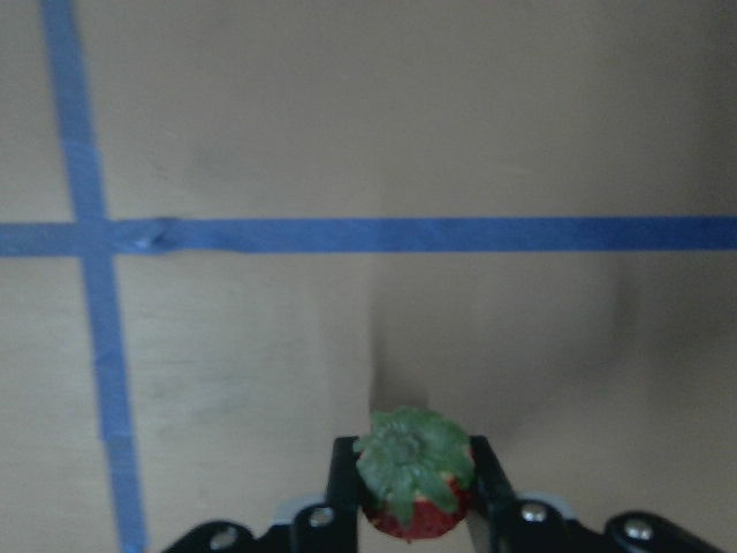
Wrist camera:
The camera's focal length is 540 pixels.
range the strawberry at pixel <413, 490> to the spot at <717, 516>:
11.8 centimetres
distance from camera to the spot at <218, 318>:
16.0 centimetres
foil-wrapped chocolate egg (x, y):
No foil-wrapped chocolate egg in view
